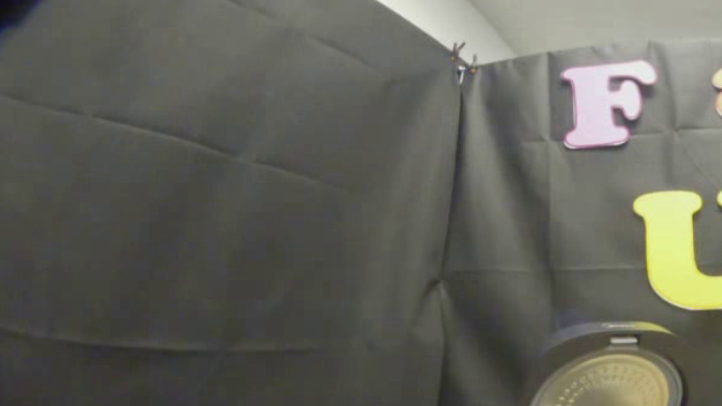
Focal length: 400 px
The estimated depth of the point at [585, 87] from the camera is 101 cm.
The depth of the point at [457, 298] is 102 cm.
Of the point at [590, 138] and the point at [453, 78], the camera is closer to the point at [590, 138].
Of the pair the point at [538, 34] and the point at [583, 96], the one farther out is the point at [538, 34].
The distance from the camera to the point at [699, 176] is 68 cm.
